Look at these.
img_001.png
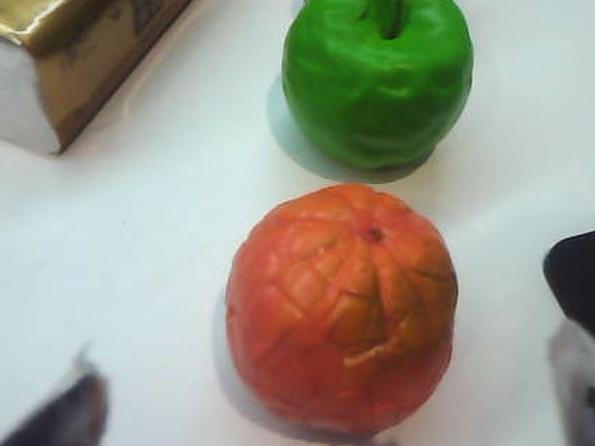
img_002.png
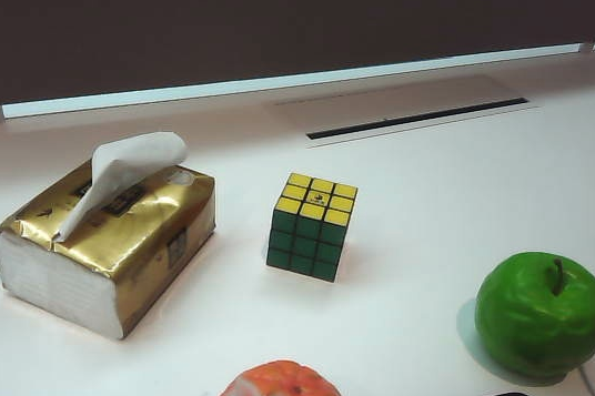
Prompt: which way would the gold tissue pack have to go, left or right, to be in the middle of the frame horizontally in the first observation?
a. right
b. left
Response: a.

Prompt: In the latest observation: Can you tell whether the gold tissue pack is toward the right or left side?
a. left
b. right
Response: a.

